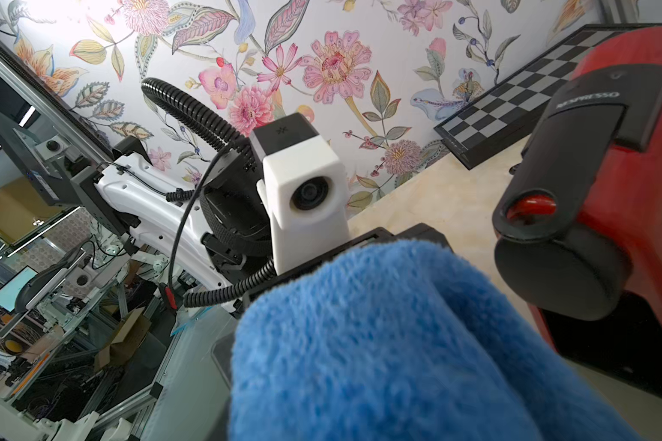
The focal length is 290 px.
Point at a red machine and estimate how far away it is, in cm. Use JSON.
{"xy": [607, 219], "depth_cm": 15.5}
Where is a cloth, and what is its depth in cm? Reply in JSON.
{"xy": [339, 348], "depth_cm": 5.8}
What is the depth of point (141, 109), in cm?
69.7
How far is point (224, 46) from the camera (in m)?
0.626
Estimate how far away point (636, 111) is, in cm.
17.3
